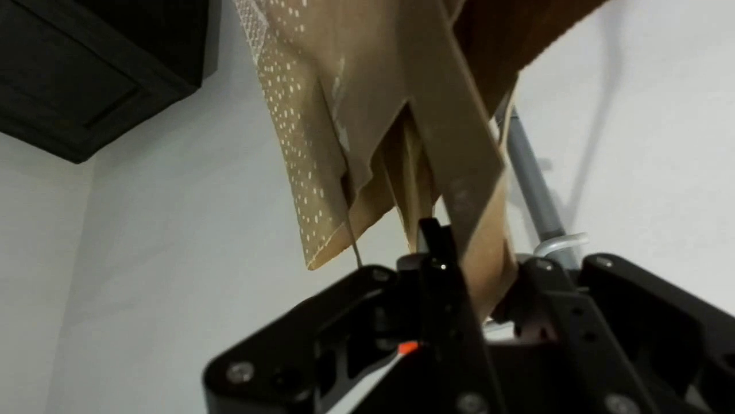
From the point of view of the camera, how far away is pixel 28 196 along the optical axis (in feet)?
3.942

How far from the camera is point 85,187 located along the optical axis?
1.346 meters

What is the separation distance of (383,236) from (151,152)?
0.871m

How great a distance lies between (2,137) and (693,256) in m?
1.610

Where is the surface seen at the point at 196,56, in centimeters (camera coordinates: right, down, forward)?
(-44.0, -38.5, 107.0)

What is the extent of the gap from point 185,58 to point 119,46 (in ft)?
0.502

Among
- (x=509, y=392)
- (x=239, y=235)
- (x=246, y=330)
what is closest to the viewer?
(x=509, y=392)

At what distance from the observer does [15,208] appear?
1.165 metres

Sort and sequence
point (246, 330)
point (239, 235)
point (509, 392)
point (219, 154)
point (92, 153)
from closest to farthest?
point (509, 392) < point (246, 330) < point (239, 235) < point (219, 154) < point (92, 153)

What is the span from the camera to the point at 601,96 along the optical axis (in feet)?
2.056

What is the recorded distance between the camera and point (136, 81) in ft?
3.276

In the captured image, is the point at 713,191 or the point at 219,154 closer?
the point at 713,191

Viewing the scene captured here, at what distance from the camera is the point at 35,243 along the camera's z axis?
1.178 metres

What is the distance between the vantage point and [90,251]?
4.012 ft

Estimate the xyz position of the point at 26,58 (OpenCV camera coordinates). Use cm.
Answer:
(-74.9, -32.6, 91.9)

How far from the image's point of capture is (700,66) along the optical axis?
1.880ft

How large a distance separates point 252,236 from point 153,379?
1.242 ft

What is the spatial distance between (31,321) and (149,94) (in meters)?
0.676

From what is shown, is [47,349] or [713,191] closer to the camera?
[713,191]

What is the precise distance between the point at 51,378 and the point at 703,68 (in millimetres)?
1524

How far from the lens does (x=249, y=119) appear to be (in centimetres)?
105.6

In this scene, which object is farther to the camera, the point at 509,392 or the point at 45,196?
the point at 45,196

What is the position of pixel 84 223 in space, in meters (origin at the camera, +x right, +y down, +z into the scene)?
(-0.881, 0.048, 1.302)
